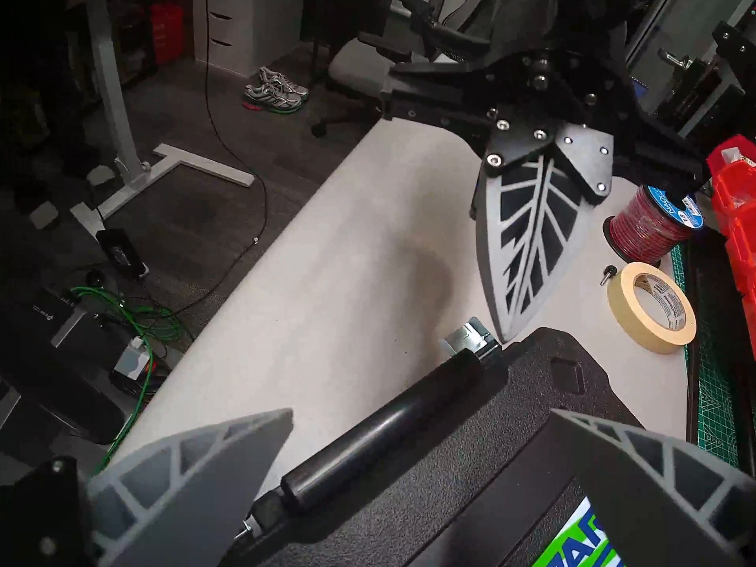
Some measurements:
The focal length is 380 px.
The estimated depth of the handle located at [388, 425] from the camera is seventeen centimetres.
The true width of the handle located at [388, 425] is two centimetres.
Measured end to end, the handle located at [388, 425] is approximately eleven centimetres.
